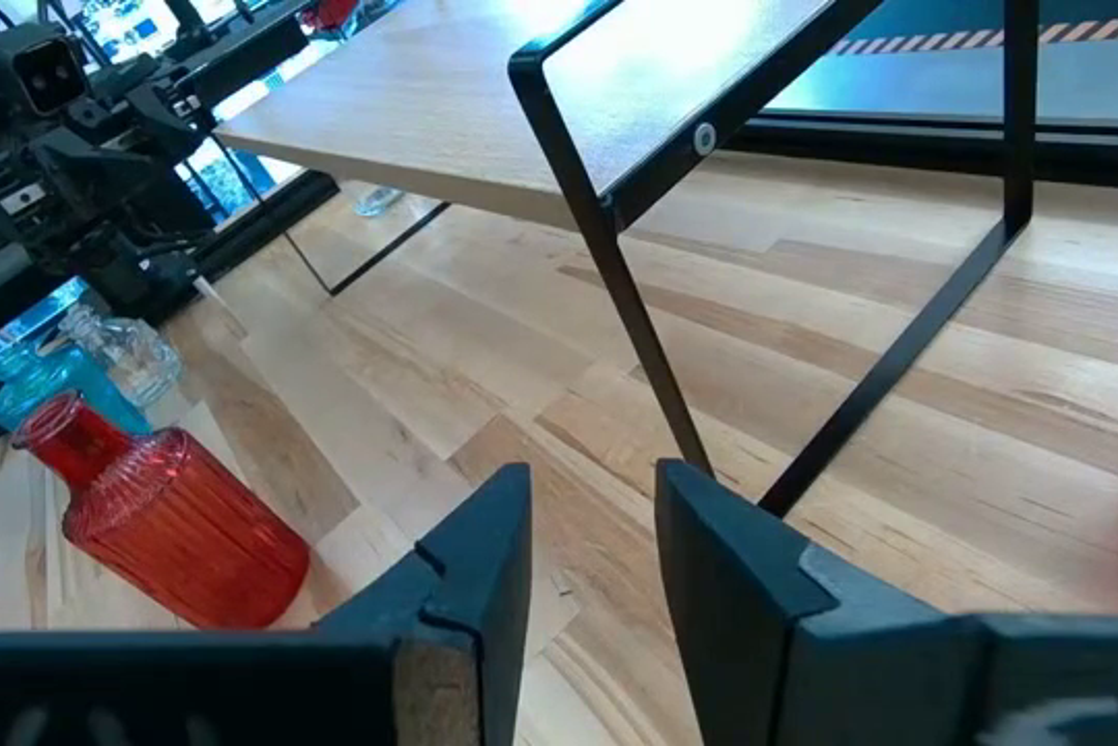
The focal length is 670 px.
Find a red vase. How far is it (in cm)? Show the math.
Position in the image: (166, 519)
Edges: (29, 417), (290, 600)
Apparent span = √((290 − 29)² + (600 − 417)²) = 319 px
Real span ≈ 13.2 cm
Depth = focal length × real span / apparent span = 670 × 13.2 / 319 = 27.7 cm
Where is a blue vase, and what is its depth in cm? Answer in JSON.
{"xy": [36, 376], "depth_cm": 44.5}
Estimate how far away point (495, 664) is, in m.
0.07
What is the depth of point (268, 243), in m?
0.71
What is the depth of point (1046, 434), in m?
0.22
